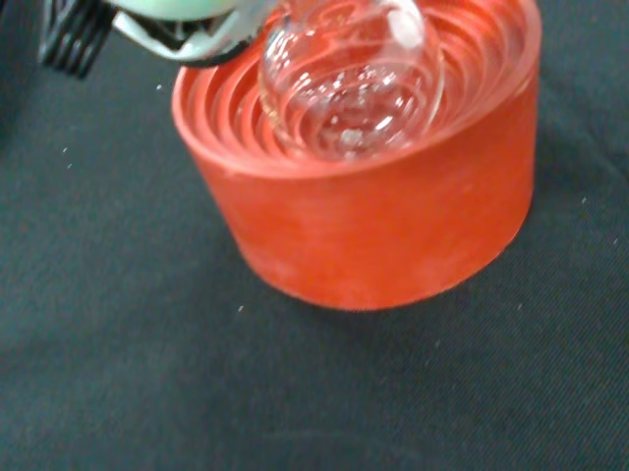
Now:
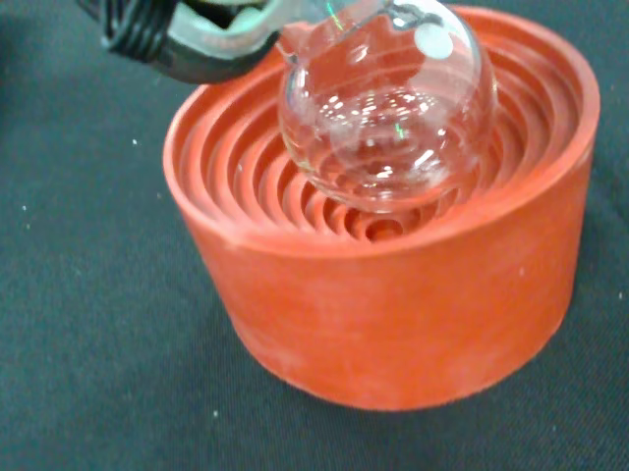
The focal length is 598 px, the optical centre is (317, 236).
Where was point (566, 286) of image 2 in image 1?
[519, 202]
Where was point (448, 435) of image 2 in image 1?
[417, 327]
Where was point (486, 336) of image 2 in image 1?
[445, 243]
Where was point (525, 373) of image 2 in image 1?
[483, 276]
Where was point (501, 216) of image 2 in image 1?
[446, 139]
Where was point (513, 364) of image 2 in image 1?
[473, 269]
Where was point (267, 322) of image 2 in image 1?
[264, 239]
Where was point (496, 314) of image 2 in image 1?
[452, 224]
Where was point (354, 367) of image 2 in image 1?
[337, 273]
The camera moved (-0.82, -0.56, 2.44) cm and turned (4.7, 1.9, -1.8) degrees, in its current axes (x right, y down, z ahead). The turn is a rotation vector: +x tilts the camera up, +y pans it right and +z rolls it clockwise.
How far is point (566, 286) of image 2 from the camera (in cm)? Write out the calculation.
Match in image 1: (519, 202)
Lens distortion: small
Without the rotation = (519, 202) rotated by (-4.7, -1.9, 1.8) degrees = (497, 257)
Shift in x = 497 - 566 = -69 px
Pixels from centre = 497 - 317 = 180 px
Depth = (focal length * move right - pixels from centre * move ahead) / shift = (598 * (-0.82) - 180 * 2.44) / (-69) = (-490.36 - 439.2) / (-69) = -929.56 / (-69) = 13.5 cm
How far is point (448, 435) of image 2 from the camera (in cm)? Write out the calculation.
Match in image 1: (417, 327)
Lens distortion: small
Without the rotation = (417, 327) rotated by (-4.7, -1.9, 1.8) degrees = (394, 380)
Shift in y = 380 - 435 = -55 px
Pixels from centre = 380 - 236 = 144 px
Depth = (focal length * move down - pixels from centre * move ahead) / shift = (598 * (-0.56) - 144 * 2.44) / (-55) = (-334.88 - 351.36) / (-55) = -686.24 / (-55) = 12.5 cm
